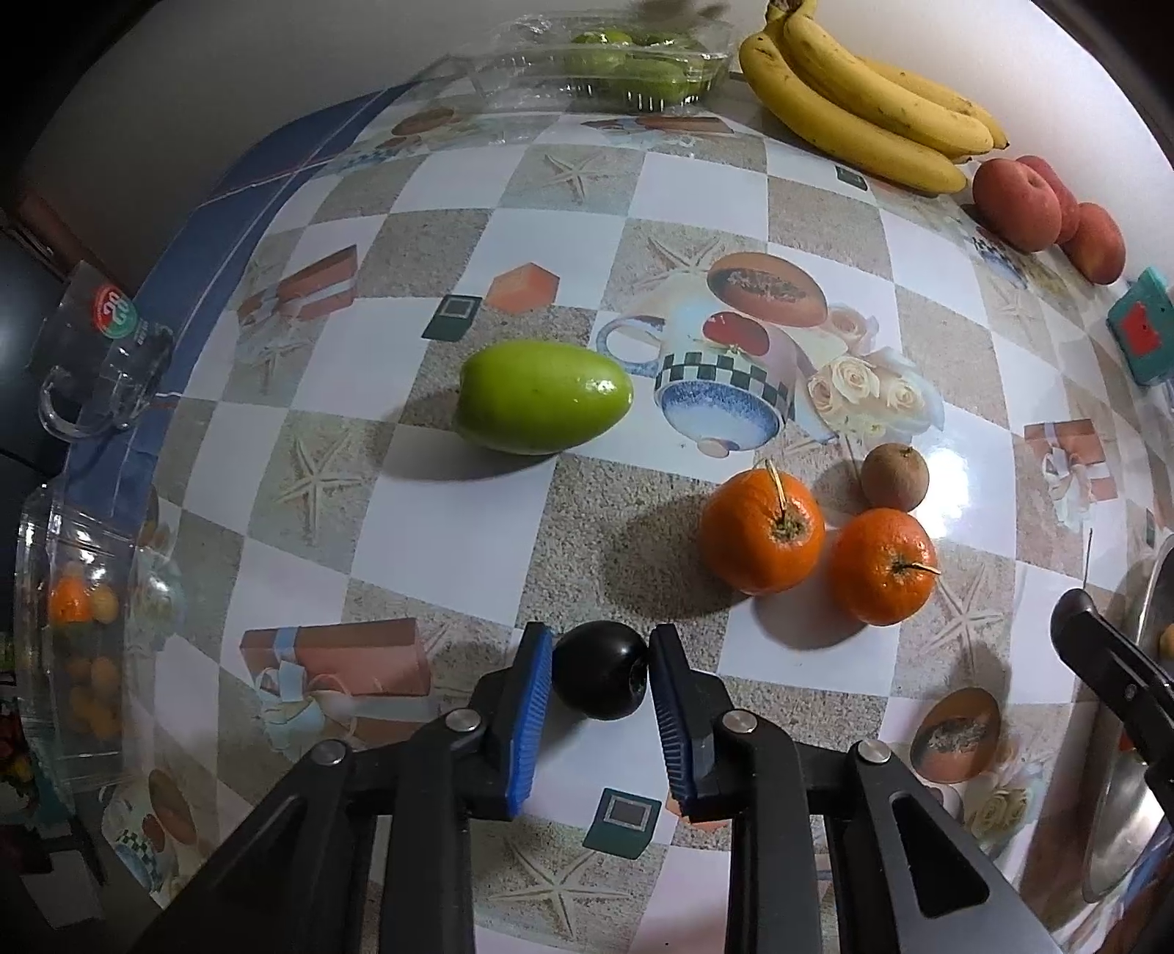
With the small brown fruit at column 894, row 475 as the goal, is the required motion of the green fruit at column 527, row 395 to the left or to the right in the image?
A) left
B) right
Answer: B) right
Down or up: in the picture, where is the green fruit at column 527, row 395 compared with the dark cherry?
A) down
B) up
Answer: B) up
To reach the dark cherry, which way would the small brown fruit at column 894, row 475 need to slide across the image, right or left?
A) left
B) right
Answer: A) left
